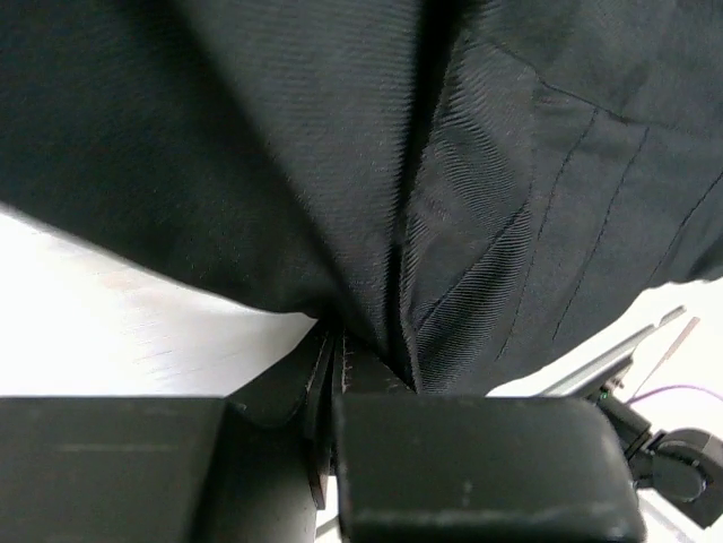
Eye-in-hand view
fabric visible? Reply YES or NO. -> YES.
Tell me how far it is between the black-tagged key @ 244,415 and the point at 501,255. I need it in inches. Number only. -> Not in frame.
